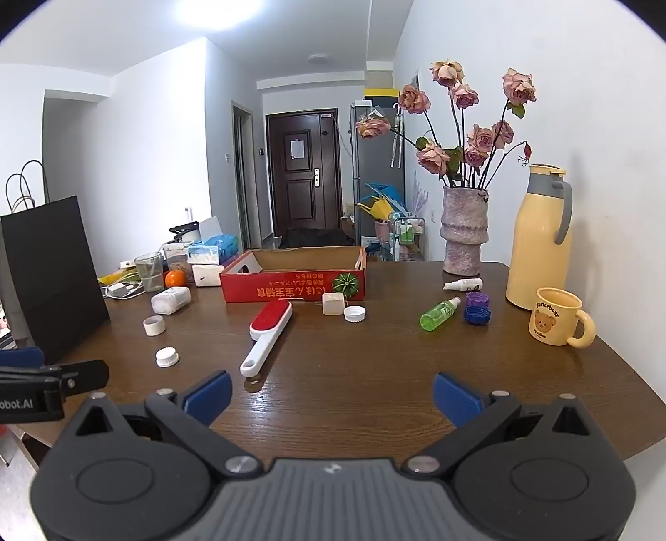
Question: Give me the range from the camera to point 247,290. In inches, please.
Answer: 26.2

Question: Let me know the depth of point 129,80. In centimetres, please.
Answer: 219.8

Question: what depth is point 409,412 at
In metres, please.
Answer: 0.346

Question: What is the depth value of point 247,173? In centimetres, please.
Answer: 397.7

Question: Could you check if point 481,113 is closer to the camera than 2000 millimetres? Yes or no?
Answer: yes

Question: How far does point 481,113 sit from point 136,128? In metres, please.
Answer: 3.258

